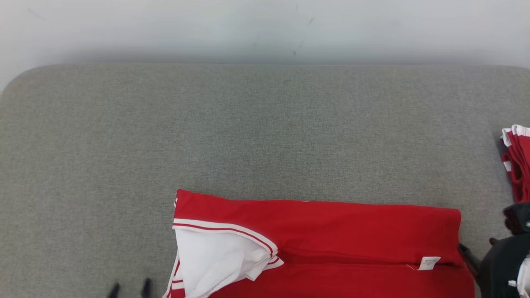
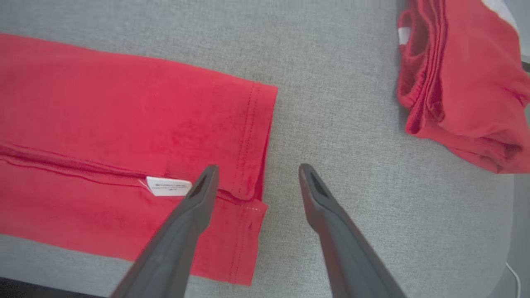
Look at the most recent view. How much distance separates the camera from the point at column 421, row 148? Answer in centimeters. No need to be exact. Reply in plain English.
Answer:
Roughly 18 cm.
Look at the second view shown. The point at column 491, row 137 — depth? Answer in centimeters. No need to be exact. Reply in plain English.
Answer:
The point at column 491, row 137 sits about 16 cm away.
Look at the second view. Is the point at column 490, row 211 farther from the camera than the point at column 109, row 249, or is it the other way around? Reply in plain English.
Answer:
The point at column 490, row 211 sits farther back.
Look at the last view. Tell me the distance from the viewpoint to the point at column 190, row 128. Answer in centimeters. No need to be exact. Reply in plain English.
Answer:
Estimated at 16 cm.
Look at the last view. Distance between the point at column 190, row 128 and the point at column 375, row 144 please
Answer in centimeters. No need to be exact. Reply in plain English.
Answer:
They're about 15 cm apart.
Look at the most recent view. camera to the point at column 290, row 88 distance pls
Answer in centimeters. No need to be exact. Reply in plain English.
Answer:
17 cm from the camera.
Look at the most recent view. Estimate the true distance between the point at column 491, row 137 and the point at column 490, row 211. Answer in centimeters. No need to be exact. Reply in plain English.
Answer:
Best guess: 9 cm.
